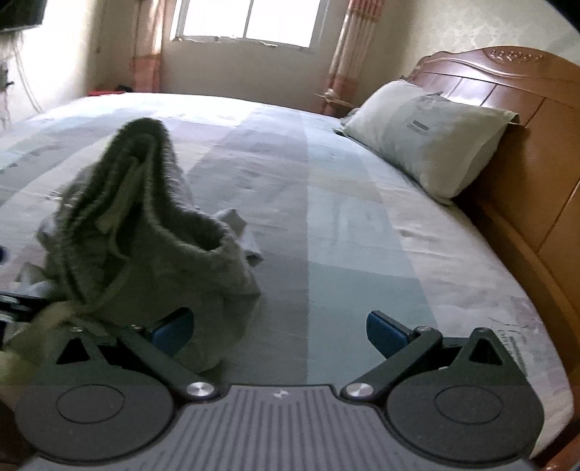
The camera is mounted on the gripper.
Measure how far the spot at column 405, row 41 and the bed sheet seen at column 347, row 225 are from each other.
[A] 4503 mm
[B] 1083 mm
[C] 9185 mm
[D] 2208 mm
D
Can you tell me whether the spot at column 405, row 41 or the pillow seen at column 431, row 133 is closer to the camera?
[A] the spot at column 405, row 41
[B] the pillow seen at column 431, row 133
B
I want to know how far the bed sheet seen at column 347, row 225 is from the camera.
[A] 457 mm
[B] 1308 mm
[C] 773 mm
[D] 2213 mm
A
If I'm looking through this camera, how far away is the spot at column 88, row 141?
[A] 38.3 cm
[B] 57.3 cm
B
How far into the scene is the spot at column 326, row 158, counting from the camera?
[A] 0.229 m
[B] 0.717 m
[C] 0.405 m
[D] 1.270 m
B
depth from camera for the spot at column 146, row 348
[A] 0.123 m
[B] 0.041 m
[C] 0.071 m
C
